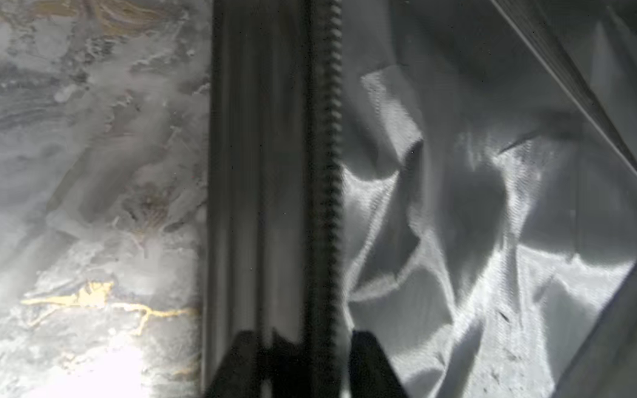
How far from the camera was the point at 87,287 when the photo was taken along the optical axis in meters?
0.147

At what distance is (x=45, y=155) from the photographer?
134 millimetres

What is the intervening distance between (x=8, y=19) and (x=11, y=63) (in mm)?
13

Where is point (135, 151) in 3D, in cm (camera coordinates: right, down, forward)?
(-6.7, -1.7, 14.7)

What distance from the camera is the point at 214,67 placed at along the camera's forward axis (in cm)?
15.0

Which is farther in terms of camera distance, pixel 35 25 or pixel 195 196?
pixel 195 196

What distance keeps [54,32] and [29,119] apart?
2.8 cm

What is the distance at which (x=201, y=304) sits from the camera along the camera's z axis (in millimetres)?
168

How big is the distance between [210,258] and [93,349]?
1.92 inches

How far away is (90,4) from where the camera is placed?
0.132 metres

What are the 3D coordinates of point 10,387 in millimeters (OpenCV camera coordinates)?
(-100, 56, 141)

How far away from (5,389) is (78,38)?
11.0cm

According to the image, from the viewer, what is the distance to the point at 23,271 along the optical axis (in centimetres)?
13.7

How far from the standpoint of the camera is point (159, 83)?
14.7 centimetres

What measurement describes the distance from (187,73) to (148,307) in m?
0.083

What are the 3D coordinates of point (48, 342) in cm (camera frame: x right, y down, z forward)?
(-9.1, 4.4, 14.4)

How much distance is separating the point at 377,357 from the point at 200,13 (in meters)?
0.130

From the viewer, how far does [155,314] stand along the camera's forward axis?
16.0 centimetres

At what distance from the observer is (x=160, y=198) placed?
0.154 m
